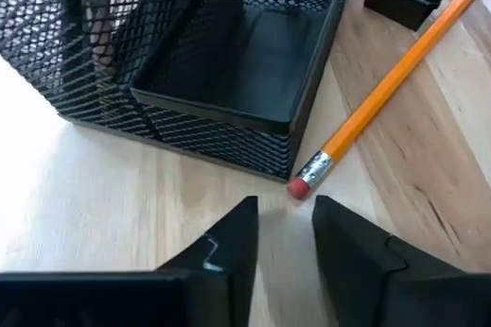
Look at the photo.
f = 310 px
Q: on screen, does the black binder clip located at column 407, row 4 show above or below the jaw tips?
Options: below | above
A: above
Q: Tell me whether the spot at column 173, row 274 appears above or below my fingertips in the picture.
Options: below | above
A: below
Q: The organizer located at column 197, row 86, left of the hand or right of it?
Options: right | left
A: left
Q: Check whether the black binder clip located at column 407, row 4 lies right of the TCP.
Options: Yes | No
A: Yes
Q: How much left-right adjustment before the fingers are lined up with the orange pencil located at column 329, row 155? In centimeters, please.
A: Right by 1.1 centimeters
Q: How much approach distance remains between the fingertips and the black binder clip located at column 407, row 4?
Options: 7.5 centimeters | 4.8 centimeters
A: 4.8 centimeters
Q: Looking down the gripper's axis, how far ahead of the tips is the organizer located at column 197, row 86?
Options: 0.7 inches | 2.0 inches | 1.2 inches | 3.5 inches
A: 1.2 inches
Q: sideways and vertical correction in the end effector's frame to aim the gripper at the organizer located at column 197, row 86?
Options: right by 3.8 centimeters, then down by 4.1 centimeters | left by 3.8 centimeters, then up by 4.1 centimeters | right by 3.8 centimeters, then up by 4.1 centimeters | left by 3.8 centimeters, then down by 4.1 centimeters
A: left by 3.8 centimeters, then up by 4.1 centimeters
